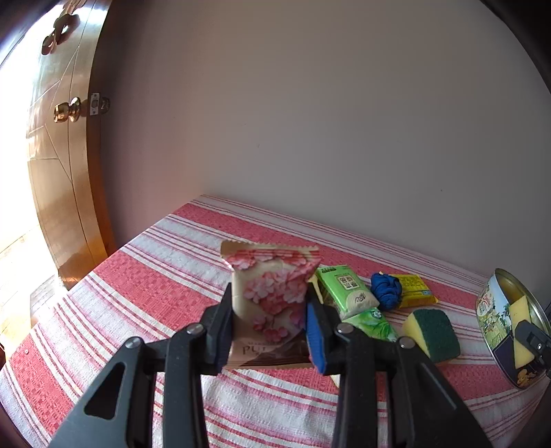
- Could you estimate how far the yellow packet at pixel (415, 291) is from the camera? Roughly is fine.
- About 219 millimetres from the camera.
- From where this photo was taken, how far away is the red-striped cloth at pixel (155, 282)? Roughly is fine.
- Looks like 201 millimetres.
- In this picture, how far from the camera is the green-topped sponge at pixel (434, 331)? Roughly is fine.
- The depth is 149 millimetres.
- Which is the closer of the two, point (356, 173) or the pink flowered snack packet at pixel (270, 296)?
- The pink flowered snack packet at pixel (270, 296) is closest.
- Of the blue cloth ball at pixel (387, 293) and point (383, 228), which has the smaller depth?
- The blue cloth ball at pixel (387, 293), by the look of it.
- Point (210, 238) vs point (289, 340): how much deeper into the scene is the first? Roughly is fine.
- It's 198 millimetres farther away.
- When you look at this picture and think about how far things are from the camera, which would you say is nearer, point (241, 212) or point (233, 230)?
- Going with point (233, 230).
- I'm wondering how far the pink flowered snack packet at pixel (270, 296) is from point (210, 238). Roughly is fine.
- About 214 millimetres, straight-line.
